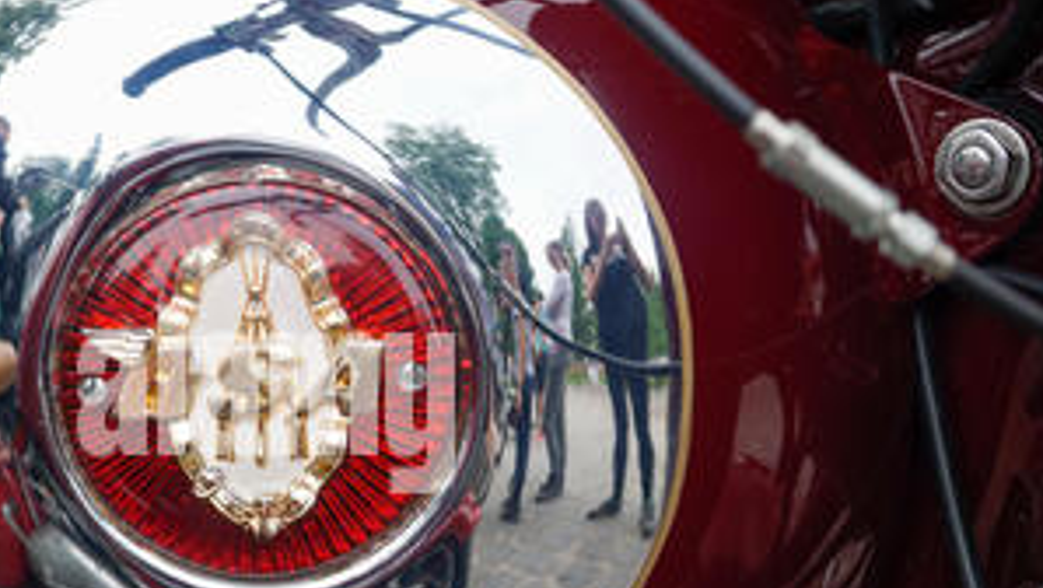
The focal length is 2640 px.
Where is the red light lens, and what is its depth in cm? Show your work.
Location: (204, 313)
Edge pixels: (57, 334), (467, 414)
Apparent span = √((467 − 57)² + (414 − 334)²) = 418 px
Real span ≈ 8.2 cm
Distance from the camera = focal length × real span ÷ apparent span = 2640 × 8.2 ÷ 418 = 51.8 cm
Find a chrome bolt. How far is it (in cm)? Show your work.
Location: (985, 166)
Edge pixels: (971, 215), (995, 120)
Apparent span = √((995 − 971)² + (215 − 120)²) = 98 px
Real span ≈ 1.9 cm
Distance from the camera = focal length × real span ÷ apparent span = 2640 × 1.9 ÷ 98 = 51.2 cm
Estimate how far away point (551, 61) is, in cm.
51.5
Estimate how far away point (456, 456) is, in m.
0.515
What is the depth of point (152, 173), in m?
0.524
